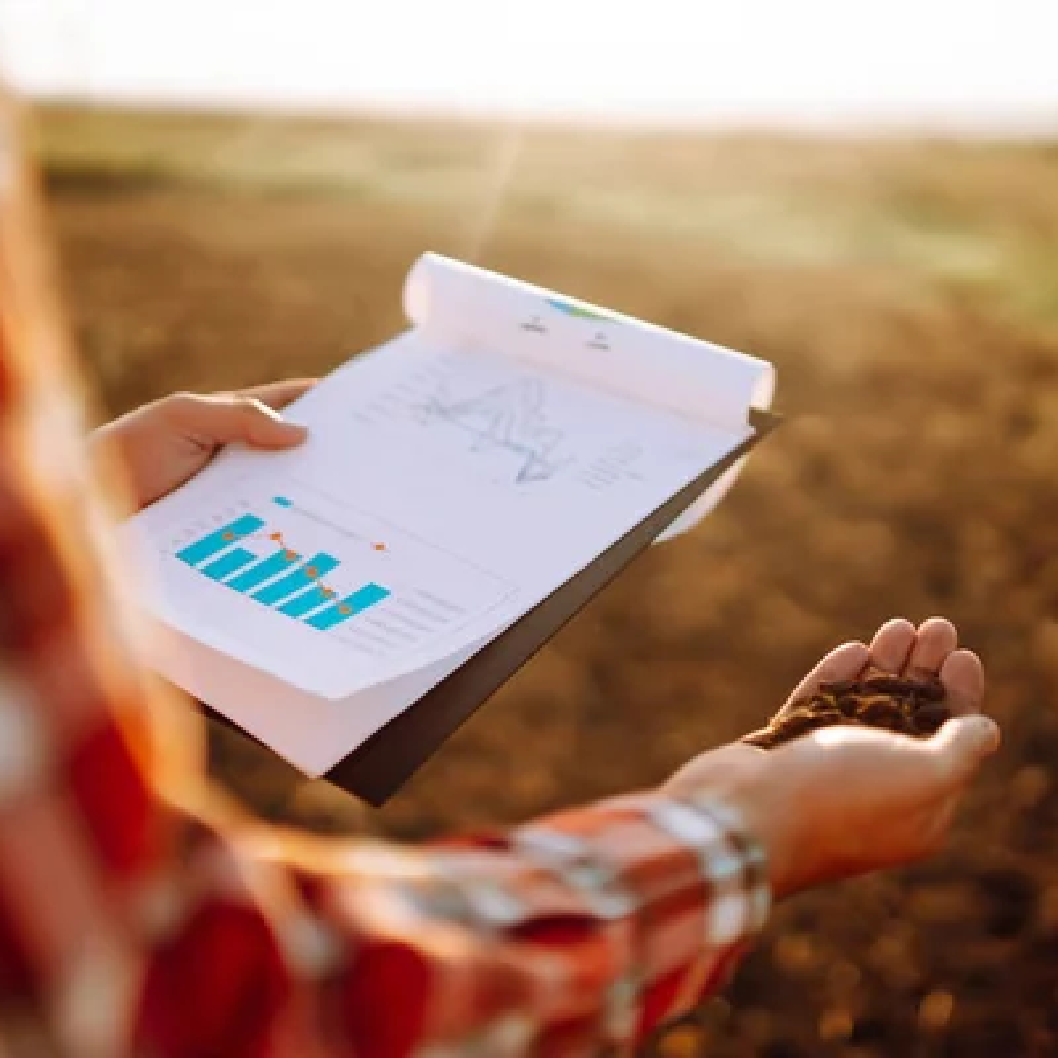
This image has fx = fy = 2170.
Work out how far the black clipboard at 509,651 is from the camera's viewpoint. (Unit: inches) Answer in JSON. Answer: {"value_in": 37.4}
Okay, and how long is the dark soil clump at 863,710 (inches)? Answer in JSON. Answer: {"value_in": 3.4}
